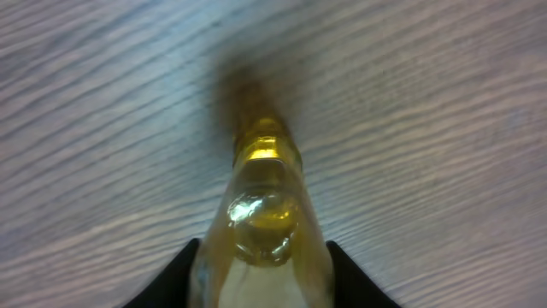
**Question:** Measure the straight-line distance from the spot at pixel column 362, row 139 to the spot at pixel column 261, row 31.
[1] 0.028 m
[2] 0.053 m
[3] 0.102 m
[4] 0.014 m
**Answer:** [3] 0.102 m

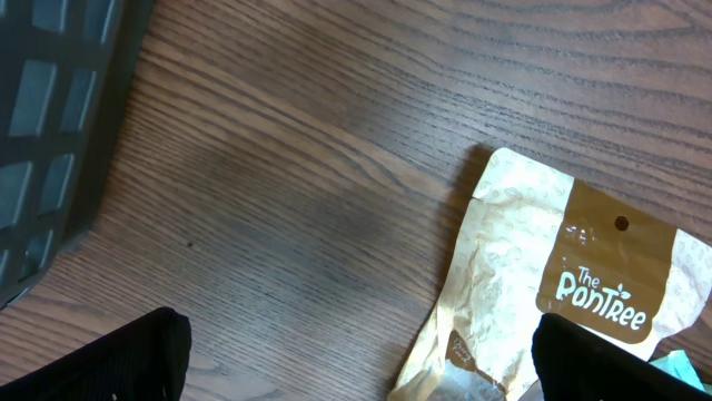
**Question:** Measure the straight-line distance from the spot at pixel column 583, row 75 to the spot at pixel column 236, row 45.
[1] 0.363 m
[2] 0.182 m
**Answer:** [2] 0.182 m

